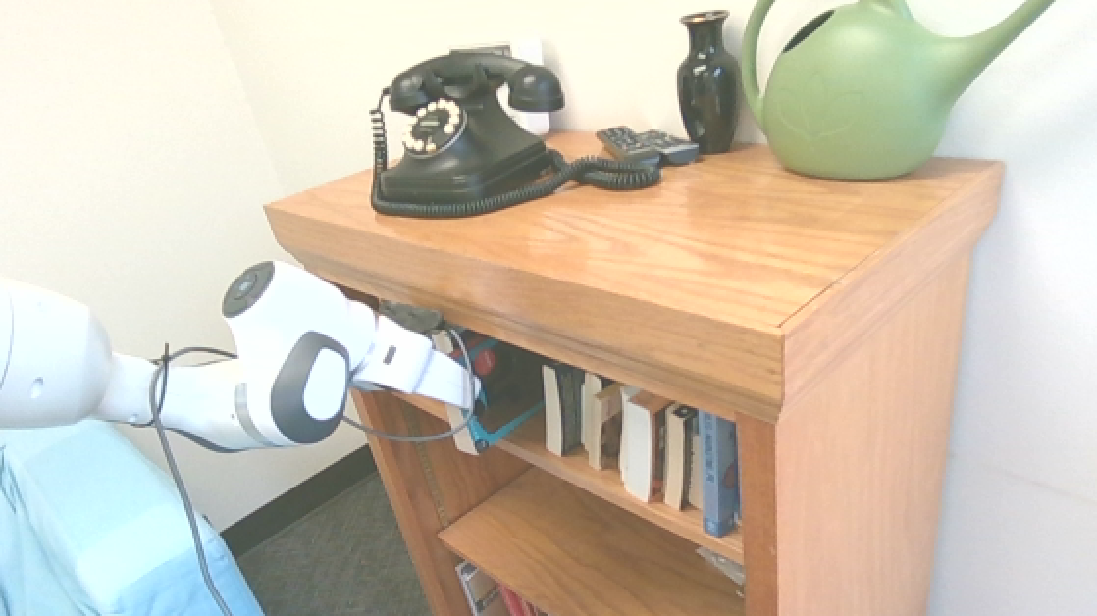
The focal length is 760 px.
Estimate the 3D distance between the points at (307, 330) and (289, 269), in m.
0.060
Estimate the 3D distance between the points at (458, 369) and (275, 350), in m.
0.192
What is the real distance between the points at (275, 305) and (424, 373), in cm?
16.5
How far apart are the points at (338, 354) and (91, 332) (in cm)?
22.0
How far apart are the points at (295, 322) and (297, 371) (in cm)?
5.0
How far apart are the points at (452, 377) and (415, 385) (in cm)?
4.4
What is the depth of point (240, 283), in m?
0.729
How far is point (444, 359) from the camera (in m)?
0.821
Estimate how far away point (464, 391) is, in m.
0.842
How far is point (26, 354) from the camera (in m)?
0.520
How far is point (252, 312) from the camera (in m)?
0.704
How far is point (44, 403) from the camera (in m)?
0.541
